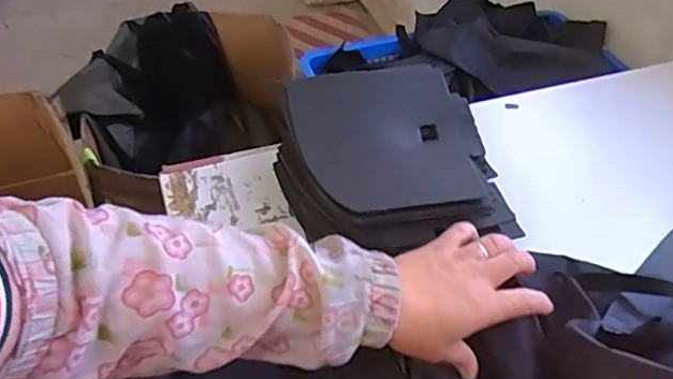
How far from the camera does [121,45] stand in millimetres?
1306

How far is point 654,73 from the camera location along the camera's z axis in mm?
872

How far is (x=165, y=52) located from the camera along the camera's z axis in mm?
1348

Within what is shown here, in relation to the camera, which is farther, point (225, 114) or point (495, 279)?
point (225, 114)

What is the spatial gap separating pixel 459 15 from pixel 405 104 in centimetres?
52.2

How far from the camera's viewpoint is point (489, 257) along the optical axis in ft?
1.523

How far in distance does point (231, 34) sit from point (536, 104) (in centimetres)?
79.3

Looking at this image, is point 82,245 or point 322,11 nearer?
point 82,245

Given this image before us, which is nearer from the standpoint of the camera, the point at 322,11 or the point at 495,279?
the point at 495,279

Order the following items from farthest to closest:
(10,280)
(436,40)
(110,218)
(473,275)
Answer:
(436,40), (473,275), (110,218), (10,280)

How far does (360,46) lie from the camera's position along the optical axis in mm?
1125

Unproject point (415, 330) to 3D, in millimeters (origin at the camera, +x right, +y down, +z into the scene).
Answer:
(56, 98, 425)

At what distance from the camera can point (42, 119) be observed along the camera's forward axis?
1.017 meters

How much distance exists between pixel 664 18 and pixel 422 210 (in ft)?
2.551

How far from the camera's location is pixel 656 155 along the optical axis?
0.769 metres

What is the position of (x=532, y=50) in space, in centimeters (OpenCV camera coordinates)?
(35.6, -25.1, 107.6)

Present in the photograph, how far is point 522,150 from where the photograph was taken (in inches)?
30.01

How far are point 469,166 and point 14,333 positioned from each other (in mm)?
448

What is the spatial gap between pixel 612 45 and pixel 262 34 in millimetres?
761

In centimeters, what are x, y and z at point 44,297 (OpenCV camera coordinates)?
(-14.8, 5.5, 32.6)

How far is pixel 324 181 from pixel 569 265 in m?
0.269

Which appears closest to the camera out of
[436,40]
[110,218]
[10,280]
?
[10,280]

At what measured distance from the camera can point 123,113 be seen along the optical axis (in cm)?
121.4
